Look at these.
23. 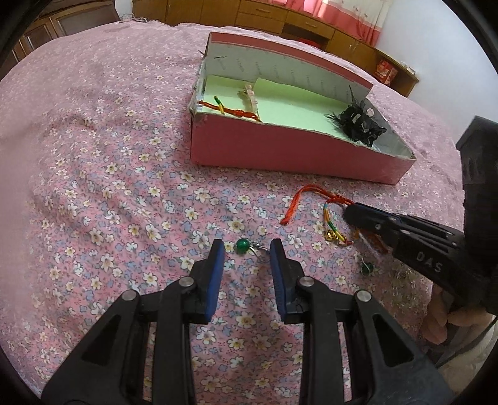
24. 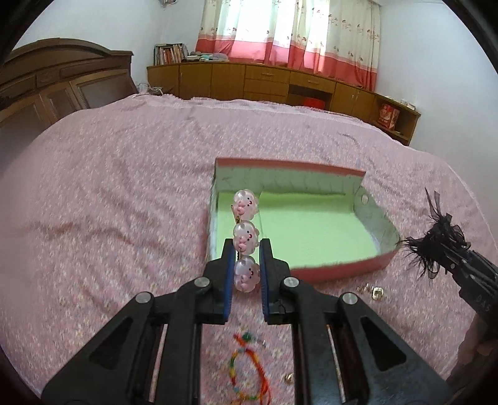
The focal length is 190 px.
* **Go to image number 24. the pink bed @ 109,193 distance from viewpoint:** 0.30 m
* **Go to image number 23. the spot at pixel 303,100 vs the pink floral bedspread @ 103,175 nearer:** the pink floral bedspread @ 103,175
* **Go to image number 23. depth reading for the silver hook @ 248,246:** 0.13 m
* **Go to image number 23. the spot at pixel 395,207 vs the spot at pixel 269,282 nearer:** the spot at pixel 269,282
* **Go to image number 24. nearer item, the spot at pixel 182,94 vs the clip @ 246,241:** the clip @ 246,241
